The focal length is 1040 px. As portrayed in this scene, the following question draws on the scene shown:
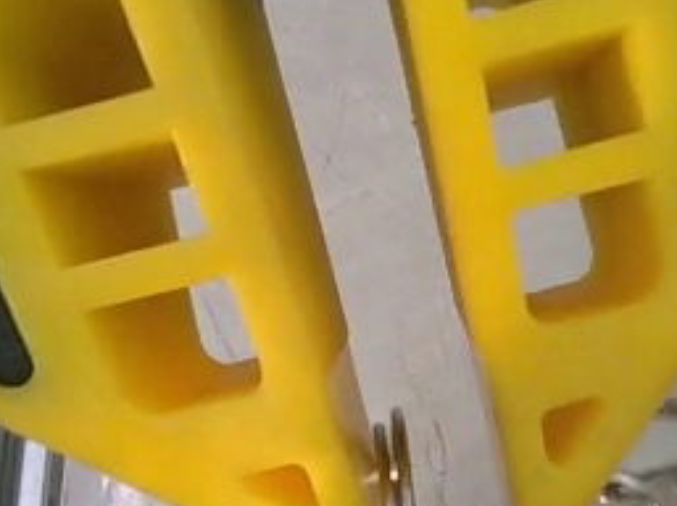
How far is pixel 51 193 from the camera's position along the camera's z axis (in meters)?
0.076

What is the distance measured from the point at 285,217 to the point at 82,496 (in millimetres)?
196

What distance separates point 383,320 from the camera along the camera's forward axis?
260mm

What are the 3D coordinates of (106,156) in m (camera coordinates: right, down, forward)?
(-0.016, -0.007, 0.074)

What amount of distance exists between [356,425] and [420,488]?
16.2 centimetres

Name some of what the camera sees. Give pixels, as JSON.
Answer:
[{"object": "keyring", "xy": [404, 491]}]

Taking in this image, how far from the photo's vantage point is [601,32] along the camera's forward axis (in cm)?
7.0

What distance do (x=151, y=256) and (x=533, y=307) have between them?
1.16 inches

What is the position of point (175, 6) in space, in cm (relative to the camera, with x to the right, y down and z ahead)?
(-1.1, -1.6, 7.0)

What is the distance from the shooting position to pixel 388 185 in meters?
0.274

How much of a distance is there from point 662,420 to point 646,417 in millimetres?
171

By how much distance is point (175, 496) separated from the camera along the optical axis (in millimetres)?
83

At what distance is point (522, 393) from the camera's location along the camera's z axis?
0.080 metres

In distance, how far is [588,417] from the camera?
82 millimetres

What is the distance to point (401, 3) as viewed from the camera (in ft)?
0.231
